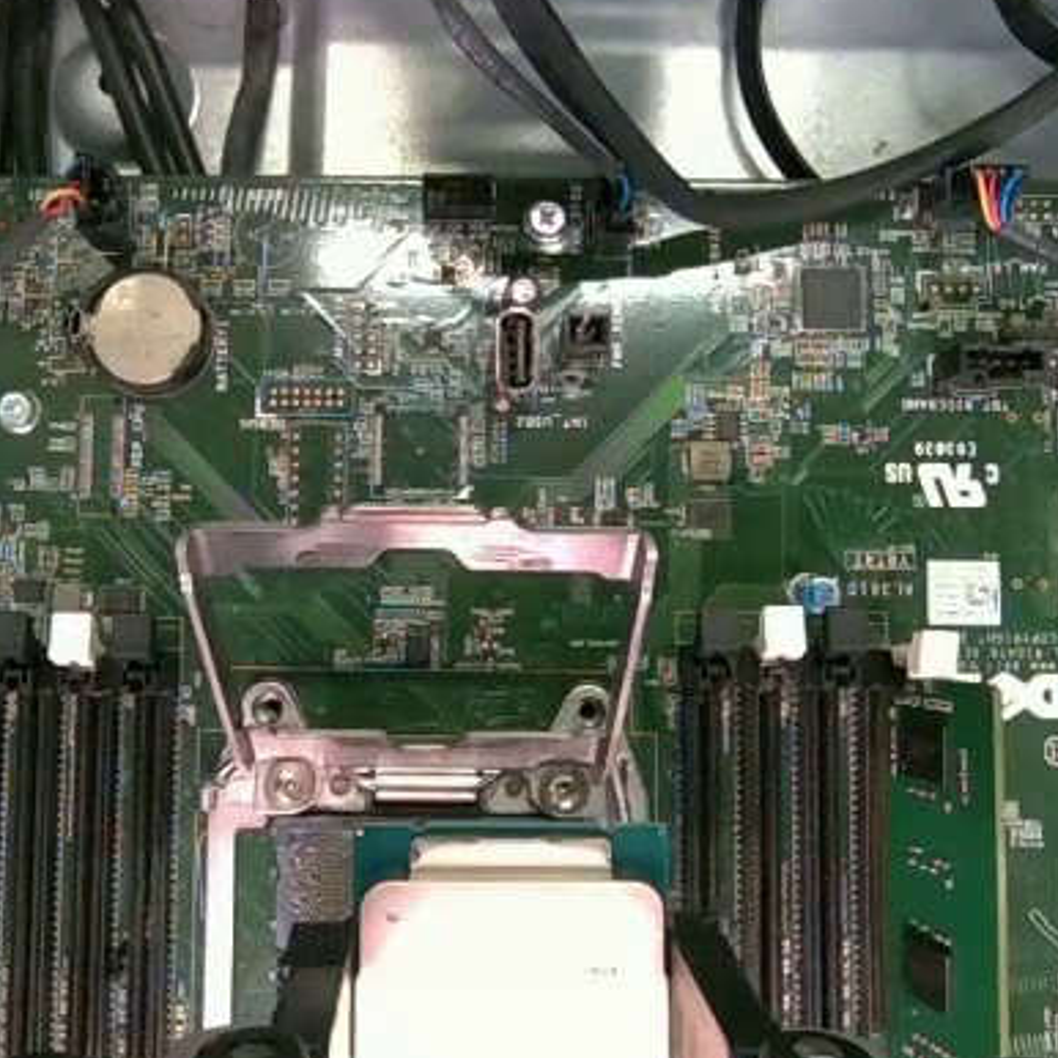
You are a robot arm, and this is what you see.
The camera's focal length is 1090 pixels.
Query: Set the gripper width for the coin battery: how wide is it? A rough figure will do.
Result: 2 centimetres
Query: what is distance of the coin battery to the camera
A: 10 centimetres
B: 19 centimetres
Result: B
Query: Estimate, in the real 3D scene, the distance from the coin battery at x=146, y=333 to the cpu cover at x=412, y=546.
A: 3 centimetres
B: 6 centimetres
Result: B
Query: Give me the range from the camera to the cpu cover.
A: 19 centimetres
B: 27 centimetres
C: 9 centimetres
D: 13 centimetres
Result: A
